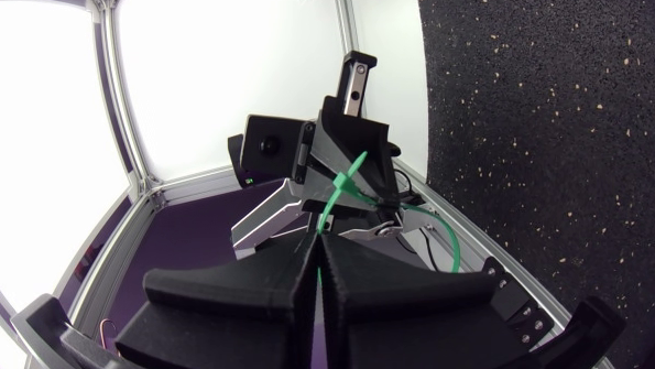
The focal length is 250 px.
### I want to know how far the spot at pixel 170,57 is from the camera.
576 mm

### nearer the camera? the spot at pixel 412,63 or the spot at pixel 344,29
the spot at pixel 412,63

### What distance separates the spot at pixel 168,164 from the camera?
720 mm

